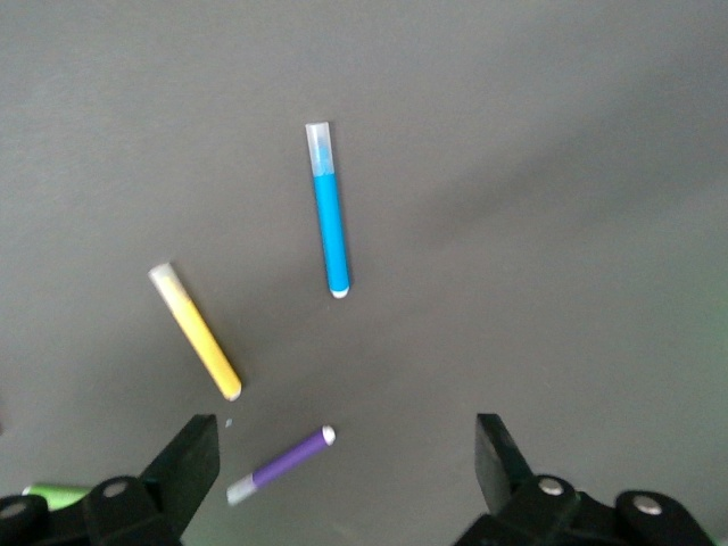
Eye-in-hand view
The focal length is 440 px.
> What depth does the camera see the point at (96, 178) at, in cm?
The point at (96, 178) appears at a camera distance of 31.0 centimeters.
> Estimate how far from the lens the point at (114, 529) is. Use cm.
From the lens, the point at (114, 529) is about 9.1 centimeters away.
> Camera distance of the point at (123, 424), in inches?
The camera is separated from the point at (123, 424) by 15.9 inches.
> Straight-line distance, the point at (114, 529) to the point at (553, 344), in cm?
distance from the point at (114, 529) to the point at (553, 344) is roughly 38.9 centimeters
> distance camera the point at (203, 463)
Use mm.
Seen from the camera, the point at (203, 463) lies at a depth of 140 millimeters.
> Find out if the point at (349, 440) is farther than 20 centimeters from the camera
Yes
